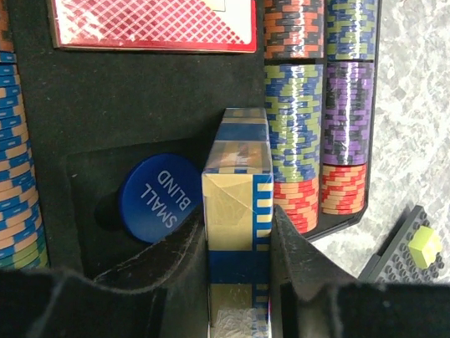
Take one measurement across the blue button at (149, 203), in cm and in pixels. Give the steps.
Physical size ≈ 4.7 cm
Edge pixels: (126, 228), (190, 161)
Size in pixels = √((190 - 126)² + (228 - 161)²) = 93 px
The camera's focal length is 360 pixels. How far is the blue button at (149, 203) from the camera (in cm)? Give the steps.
Distance = focal length · physical size / size in pixels = 360 · 4.7 / 93 = 18.2 cm
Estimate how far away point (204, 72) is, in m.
0.18
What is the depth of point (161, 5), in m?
0.15
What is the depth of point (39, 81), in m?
0.13
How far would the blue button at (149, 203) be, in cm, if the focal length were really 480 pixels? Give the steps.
Distance = focal length · physical size / size in pixels = 480 · 4.7 / 93 = 24.3 cm
